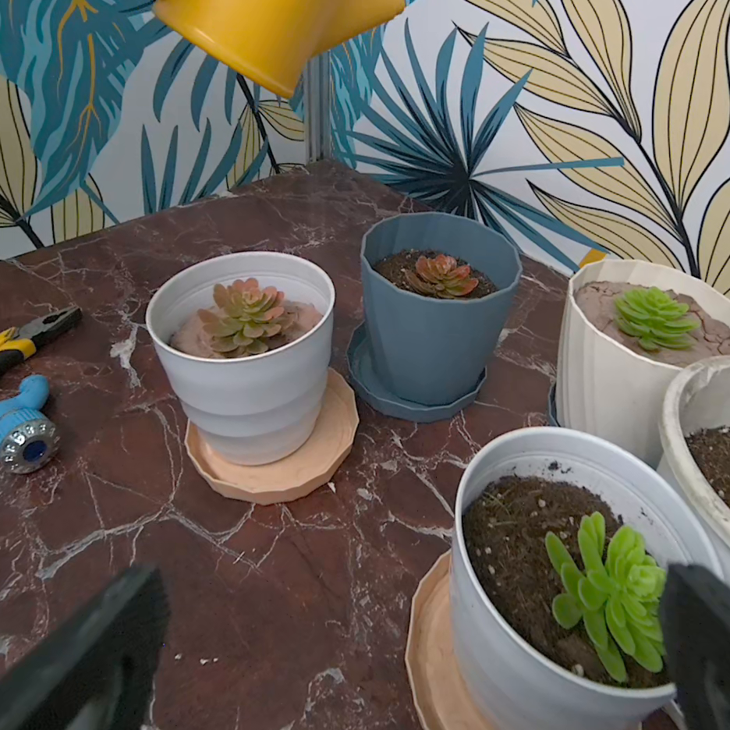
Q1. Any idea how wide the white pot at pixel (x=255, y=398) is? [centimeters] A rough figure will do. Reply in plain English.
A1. Close to 11cm.

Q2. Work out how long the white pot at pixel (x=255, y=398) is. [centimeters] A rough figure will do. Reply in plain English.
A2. Estimated 15cm.

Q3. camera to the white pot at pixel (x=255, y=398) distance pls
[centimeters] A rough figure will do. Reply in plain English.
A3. I'd say 35cm.

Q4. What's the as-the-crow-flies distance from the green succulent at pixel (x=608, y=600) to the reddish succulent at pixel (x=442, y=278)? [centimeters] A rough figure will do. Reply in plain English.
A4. I get 26cm.

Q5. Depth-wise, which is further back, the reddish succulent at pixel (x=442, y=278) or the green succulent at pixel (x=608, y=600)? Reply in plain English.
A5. Probably the reddish succulent.

